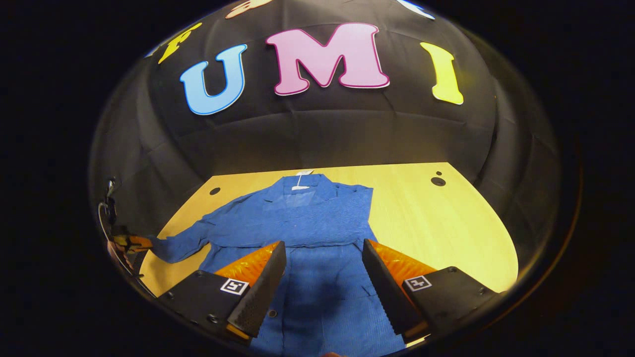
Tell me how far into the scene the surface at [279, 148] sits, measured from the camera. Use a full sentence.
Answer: The distance between the lens and the surface at [279, 148] is 0.587 m.
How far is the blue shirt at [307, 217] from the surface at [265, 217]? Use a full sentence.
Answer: Measured point to point, the blue shirt at [307, 217] and the surface at [265, 217] are 0.120 m apart.
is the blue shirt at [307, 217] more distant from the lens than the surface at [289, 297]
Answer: Yep.
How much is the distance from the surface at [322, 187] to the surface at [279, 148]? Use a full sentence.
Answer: Measured in 3D, the distance from the surface at [322, 187] to the surface at [279, 148] is 0.254 m.
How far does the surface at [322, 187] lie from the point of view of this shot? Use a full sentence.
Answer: The range from the camera to the surface at [322, 187] is 0.484 m.
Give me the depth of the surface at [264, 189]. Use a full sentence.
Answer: The camera sees the surface at [264, 189] at a depth of 0.537 m.
